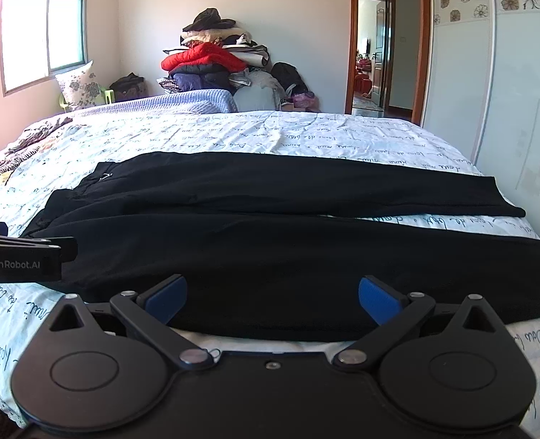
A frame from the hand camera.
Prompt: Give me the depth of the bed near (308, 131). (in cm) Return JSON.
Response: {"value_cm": 62.9}

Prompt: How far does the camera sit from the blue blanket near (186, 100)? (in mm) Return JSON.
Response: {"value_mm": 1229}

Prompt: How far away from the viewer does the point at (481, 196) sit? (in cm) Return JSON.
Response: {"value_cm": 34.4}

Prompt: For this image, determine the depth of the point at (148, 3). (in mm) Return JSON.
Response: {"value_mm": 2047}

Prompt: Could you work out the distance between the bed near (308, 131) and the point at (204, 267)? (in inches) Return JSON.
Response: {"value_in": 19.4}

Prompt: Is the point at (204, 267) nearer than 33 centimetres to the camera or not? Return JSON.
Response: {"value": true}

